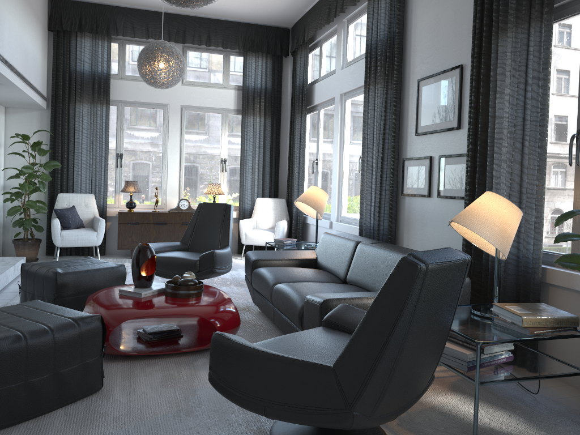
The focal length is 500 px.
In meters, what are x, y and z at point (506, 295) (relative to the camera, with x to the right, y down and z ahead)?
(1.26, 0.57, 2.92)

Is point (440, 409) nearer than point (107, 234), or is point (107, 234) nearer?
point (440, 409)

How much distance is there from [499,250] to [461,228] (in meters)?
0.32

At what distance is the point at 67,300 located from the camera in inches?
138

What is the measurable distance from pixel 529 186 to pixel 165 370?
89.0 inches

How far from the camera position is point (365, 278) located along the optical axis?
3378mm

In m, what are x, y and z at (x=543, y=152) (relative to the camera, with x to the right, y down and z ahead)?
(1.39, -0.25, 2.76)

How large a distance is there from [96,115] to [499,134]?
5.19m

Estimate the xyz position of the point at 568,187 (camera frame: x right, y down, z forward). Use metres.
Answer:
(1.55, -0.05, 2.79)

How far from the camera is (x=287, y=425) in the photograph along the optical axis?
205 centimetres

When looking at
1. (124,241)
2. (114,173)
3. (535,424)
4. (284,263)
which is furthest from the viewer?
(114,173)

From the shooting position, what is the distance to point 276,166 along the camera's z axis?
7346 mm

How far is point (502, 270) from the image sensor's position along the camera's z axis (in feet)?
9.80

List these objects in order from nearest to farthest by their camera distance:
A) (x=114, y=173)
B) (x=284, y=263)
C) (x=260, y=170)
1. (x=284, y=263)
2. (x=114, y=173)
3. (x=260, y=170)

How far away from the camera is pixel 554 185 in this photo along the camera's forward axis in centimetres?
288

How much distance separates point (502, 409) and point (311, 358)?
3.53 ft

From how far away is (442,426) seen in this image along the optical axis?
85.4 inches

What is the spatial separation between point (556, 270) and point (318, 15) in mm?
4398

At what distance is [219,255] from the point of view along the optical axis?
169 inches

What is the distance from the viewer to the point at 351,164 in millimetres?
5579

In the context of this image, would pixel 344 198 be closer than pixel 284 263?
No

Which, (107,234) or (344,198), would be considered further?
(107,234)

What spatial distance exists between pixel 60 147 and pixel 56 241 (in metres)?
1.32
